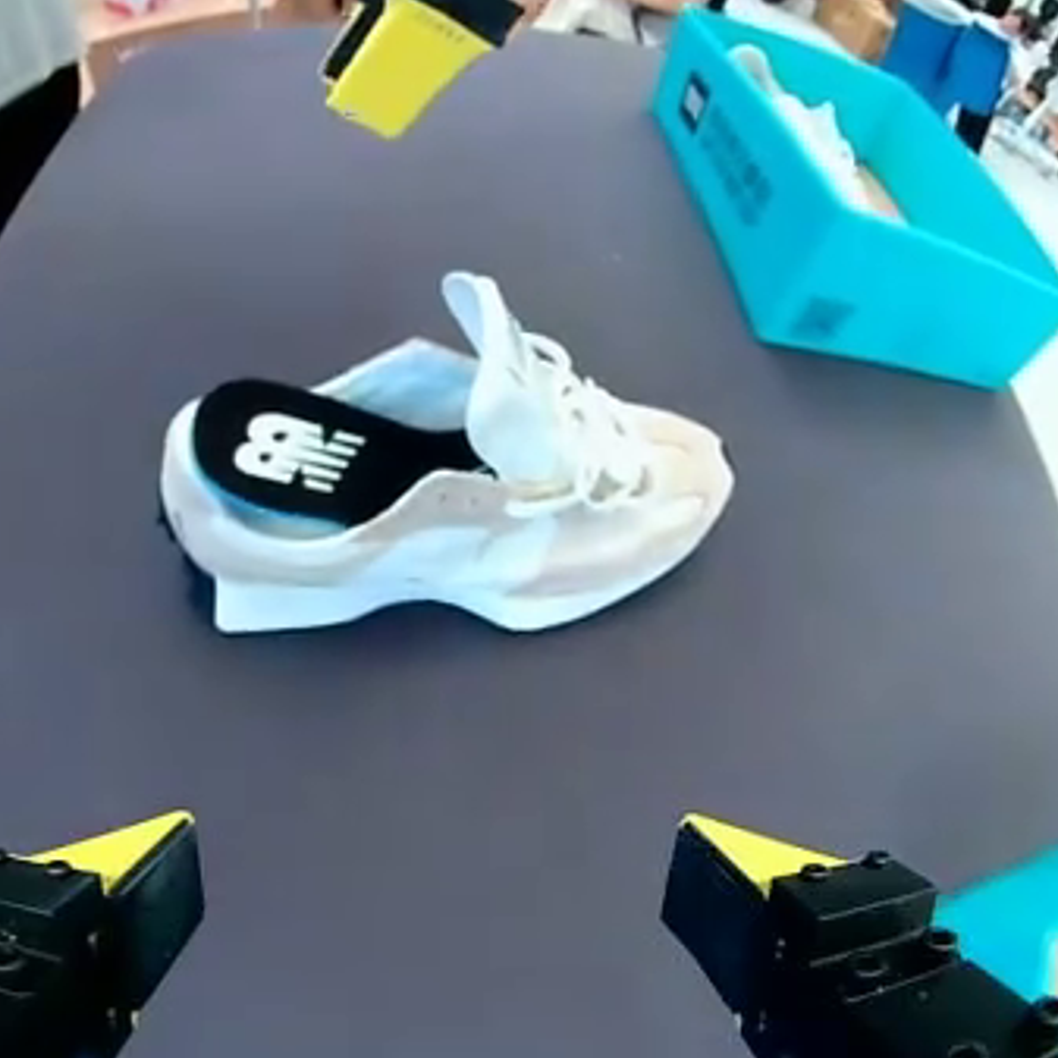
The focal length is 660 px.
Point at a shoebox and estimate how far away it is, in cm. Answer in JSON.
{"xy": [852, 240], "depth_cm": 32.3}
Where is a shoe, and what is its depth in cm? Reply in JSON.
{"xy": [447, 481], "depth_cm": 24.9}
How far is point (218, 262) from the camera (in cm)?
43.6
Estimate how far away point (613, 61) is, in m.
0.61
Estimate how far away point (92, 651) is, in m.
0.33
